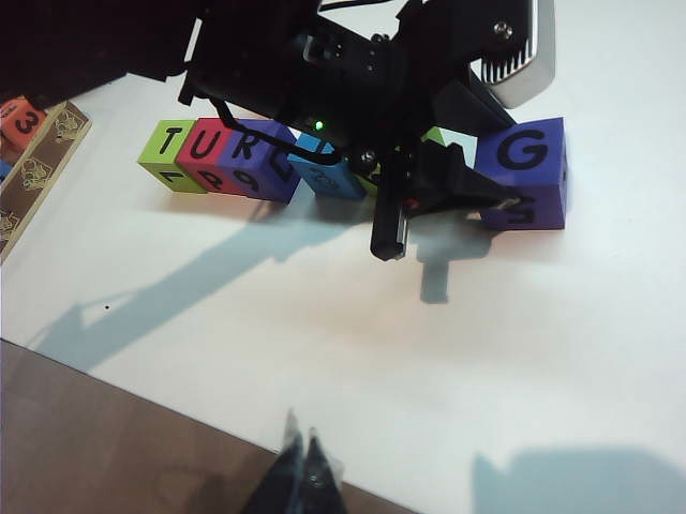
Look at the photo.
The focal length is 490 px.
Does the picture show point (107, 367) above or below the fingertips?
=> above
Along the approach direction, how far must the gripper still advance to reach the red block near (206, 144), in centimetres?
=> approximately 35.8 cm
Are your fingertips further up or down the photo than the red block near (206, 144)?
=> down
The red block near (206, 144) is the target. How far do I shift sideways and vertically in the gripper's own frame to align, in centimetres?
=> left: 12.6 cm, then down: 6.1 cm
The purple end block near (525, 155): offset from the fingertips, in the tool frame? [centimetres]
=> right: 11.0 cm, then down: 2.1 cm, then forward: 22.1 cm
